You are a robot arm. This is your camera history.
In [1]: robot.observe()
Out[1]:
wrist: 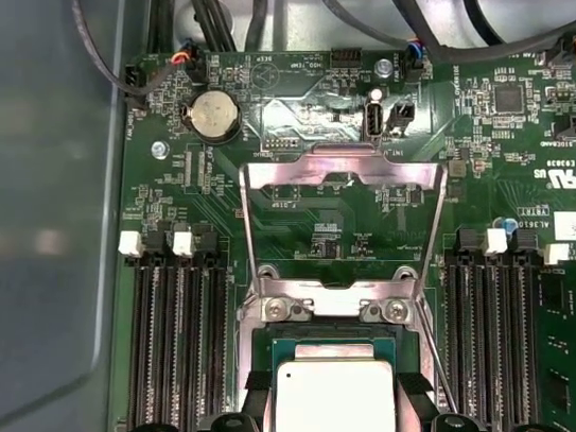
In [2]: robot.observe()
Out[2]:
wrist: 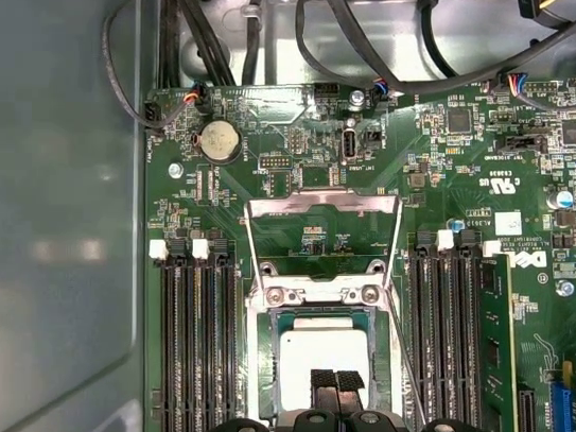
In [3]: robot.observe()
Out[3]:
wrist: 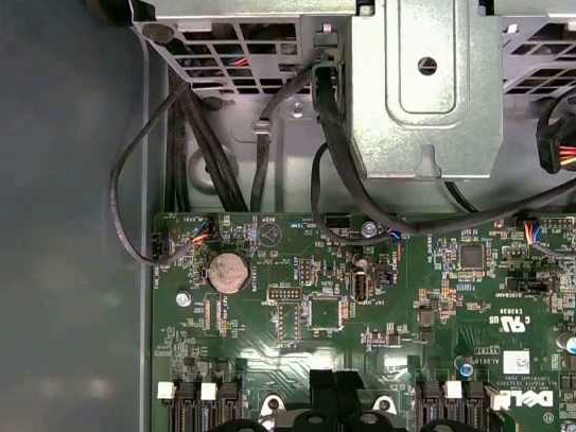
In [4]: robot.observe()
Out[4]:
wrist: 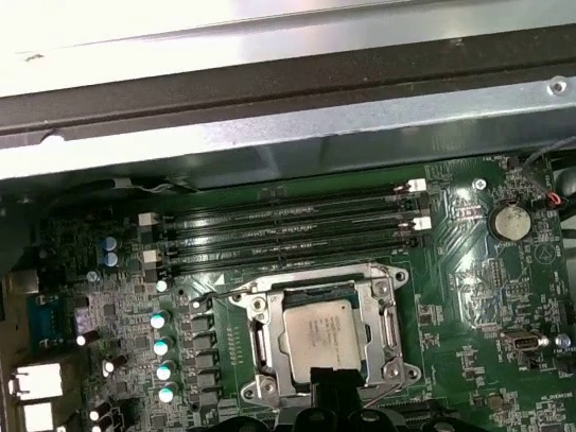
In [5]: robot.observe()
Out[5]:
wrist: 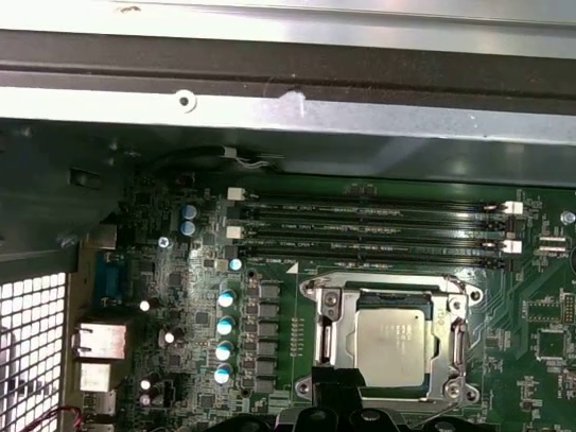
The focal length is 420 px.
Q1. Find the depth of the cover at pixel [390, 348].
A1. 8.9 inches

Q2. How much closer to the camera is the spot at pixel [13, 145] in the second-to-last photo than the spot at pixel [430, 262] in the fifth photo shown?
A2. 5.3 inches

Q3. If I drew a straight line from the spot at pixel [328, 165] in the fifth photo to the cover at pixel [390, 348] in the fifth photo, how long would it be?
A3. 4.1 inches

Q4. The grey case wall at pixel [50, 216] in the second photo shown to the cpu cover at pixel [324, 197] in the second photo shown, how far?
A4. 4.6 inches

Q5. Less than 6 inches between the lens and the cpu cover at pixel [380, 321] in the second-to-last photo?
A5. no

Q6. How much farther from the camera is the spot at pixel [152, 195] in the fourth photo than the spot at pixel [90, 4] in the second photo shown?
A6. 2.6 inches

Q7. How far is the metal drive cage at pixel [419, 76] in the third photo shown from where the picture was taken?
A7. 5.1 inches

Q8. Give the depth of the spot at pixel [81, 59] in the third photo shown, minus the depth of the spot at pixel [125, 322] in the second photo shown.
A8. -1.8 inches

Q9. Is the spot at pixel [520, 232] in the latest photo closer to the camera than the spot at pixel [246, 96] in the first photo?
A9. no

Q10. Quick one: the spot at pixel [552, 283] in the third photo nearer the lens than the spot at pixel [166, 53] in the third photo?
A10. no

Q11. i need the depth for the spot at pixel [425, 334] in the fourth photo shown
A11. 9.4 inches

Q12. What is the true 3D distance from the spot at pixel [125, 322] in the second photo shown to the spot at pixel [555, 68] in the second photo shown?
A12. 10.3 inches

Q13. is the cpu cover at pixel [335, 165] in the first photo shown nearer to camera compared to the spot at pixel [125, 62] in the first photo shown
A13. yes

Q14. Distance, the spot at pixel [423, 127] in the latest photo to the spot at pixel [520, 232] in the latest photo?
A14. 7.1 inches

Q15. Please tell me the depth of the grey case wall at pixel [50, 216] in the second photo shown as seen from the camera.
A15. 5.8 inches

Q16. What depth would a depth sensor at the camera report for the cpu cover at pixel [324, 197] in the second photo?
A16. 8.2 inches

